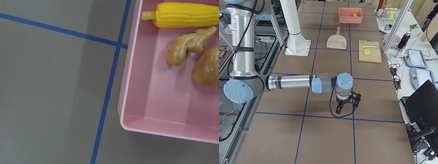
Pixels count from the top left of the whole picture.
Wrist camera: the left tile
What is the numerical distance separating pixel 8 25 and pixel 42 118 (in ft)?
0.672

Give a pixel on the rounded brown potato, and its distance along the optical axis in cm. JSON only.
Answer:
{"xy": [207, 66], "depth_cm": 32.2}

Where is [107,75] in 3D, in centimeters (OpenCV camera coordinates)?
(-0.5, -1.7, 34.5)

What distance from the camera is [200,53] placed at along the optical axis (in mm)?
370

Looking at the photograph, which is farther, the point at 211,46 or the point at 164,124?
the point at 211,46

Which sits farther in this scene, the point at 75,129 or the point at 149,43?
the point at 149,43

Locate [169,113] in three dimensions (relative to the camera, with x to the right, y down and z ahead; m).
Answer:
(0.132, 0.068, 0.354)

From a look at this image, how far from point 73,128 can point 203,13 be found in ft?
1.184

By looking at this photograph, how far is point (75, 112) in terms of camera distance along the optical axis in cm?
33.5

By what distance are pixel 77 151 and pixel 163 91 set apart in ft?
0.738

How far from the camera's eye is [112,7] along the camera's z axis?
35.3cm

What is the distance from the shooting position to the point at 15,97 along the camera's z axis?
1.063ft

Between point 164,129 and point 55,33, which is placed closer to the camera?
point 164,129

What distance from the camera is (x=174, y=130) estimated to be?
0.946ft

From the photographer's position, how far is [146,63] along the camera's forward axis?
13.93 inches

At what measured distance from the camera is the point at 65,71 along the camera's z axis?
1.104 feet

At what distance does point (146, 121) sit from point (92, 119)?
112mm

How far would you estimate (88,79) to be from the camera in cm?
34.1
